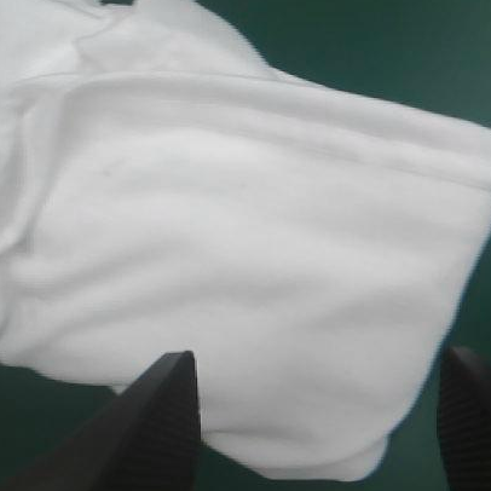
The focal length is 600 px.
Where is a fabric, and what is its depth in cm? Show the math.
Position in the image: (140, 194)
Edges: (102, 384), (237, 33)
Size in the image = sqrt((237 - 102)^2 + (384 - 33)^2) = 376 px
Real size ≈ 14.6 cm
Depth = focal length * real size / size in the image = 600 * 14.6 / 376 = 23.3 cm
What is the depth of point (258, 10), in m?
0.23
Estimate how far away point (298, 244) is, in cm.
21.6
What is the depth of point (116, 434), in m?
0.09
